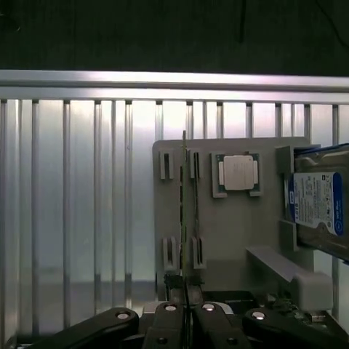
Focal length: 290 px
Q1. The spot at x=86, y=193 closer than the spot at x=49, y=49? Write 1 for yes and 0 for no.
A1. 1

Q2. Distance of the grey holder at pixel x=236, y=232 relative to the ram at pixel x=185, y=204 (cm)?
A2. 7.5 cm.

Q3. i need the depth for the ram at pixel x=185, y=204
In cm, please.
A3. 36.1 cm.

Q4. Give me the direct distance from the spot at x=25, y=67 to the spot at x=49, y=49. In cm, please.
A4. 12.6 cm.

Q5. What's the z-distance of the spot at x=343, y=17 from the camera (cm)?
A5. 131.7 cm.

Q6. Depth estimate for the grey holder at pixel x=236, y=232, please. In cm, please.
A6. 36.8 cm.

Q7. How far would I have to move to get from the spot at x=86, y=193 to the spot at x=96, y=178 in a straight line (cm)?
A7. 2.3 cm.

